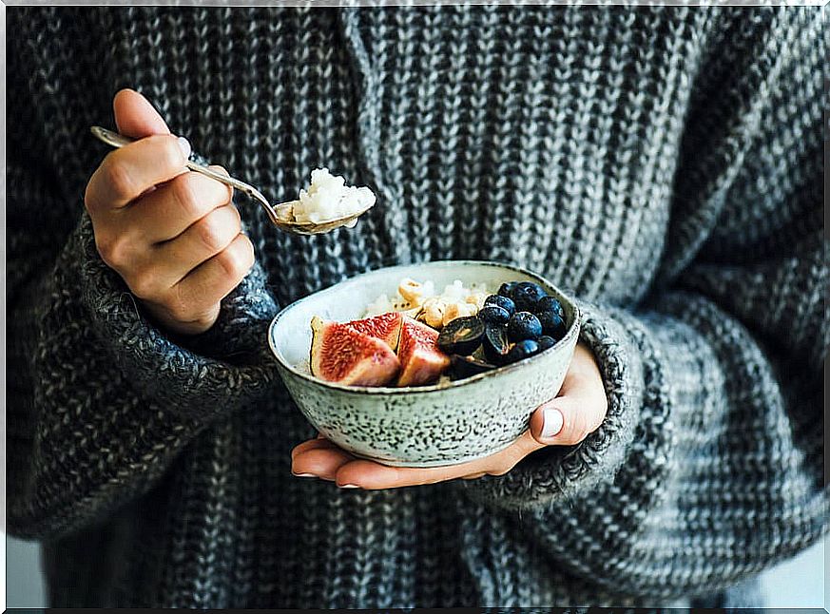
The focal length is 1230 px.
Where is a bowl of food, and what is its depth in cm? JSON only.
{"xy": [425, 357], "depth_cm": 56.8}
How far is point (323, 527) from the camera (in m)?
0.756
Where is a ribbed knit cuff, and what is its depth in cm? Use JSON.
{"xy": [594, 448], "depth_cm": 64.5}
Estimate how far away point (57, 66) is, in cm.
73.4
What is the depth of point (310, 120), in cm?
71.0
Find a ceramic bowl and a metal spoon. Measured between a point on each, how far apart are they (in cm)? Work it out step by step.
Ceramic bowl: at (419, 409), depth ~ 55.2 cm
Metal spoon: at (252, 192), depth ~ 59.0 cm
Difference in the image plane ~ 12.9 cm
Depth difference = 59.0 - 55.2 = 3.8 cm
Total distance = sqrt(difference in the image plane**2 + depth difference**2) = sqrt(12.9**2 + 3.8**2) = 13.4 cm
